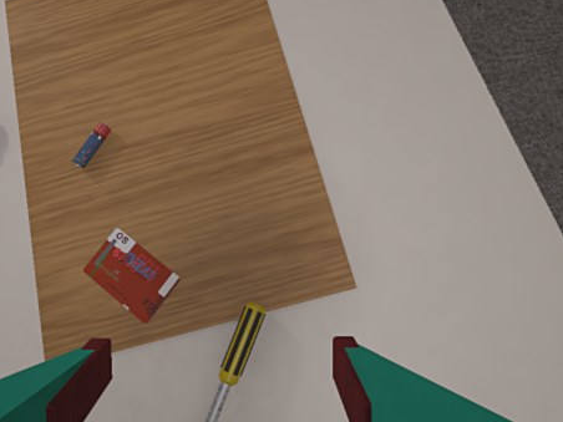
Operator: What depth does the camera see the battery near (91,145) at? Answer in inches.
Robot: I'd say 17.1 inches.
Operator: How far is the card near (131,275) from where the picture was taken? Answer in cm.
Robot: I'd say 41.3 centimeters.
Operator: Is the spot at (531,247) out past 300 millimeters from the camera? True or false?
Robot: True.
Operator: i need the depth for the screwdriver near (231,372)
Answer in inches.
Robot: Roughly 14.6 inches.
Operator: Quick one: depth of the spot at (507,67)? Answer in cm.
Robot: Around 145.4 centimeters.
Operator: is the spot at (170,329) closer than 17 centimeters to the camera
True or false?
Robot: False.
